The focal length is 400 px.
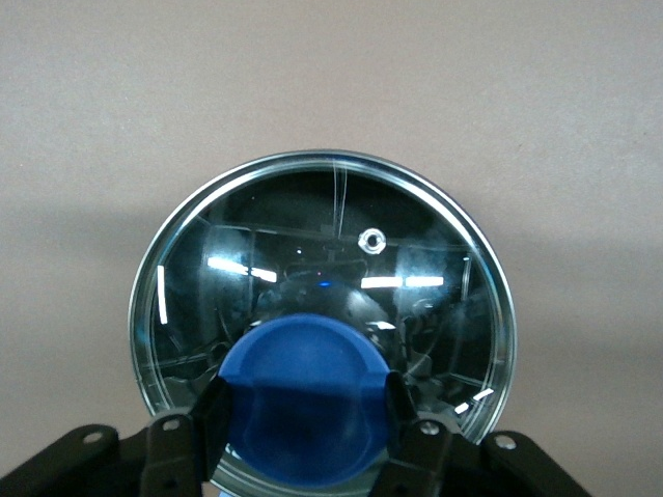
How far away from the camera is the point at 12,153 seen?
260 mm

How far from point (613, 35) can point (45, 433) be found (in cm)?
45.5

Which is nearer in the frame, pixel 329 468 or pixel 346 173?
pixel 329 468

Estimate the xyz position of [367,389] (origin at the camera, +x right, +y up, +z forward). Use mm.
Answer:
(12, -46, 131)

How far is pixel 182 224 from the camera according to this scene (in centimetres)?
16.8

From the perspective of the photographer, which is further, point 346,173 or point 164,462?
point 346,173

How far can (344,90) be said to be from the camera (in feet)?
0.80

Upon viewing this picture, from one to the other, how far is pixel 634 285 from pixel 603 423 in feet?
0.32

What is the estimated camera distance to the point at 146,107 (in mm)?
252

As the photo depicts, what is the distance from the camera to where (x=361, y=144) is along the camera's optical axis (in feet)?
0.81

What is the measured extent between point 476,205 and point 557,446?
0.18 m

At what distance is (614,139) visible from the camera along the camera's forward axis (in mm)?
240

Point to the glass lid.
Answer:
(323,259)

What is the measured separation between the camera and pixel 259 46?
0.24 metres

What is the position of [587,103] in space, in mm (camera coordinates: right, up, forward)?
(153, 87, 238)

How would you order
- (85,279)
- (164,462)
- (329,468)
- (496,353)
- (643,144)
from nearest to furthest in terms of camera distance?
(164,462) → (329,468) → (496,353) → (643,144) → (85,279)

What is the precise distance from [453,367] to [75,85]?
0.27 metres

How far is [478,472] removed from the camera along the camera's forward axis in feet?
0.34
